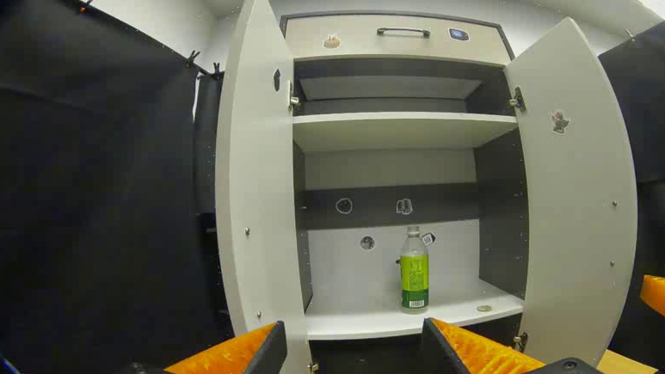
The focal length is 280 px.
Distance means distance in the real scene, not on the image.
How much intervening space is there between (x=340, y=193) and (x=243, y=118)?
0.491 metres

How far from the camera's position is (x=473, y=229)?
69.6 cm

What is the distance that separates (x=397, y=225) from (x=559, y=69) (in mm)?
569

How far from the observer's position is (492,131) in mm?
530

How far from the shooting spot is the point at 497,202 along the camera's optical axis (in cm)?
58.8

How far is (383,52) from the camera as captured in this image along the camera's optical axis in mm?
481

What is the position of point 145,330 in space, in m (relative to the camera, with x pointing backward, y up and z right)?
(-0.632, -0.506, -0.631)

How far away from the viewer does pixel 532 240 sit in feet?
1.425

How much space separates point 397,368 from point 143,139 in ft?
3.511

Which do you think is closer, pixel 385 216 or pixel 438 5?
pixel 385 216

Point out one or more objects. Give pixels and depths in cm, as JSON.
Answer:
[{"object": "bottle", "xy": [414, 269], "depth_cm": 50.7}, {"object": "cabinet", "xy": [397, 41], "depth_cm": 48.0}]

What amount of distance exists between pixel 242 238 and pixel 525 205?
1.719 feet

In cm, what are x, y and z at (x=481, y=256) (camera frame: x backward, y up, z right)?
(-67.5, -21.8, 41.3)

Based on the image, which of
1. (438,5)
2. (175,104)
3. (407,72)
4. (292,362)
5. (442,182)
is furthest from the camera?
(438,5)

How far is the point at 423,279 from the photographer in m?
0.508

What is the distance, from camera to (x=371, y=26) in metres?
0.486

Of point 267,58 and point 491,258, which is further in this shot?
point 491,258

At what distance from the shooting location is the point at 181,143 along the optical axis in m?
0.966
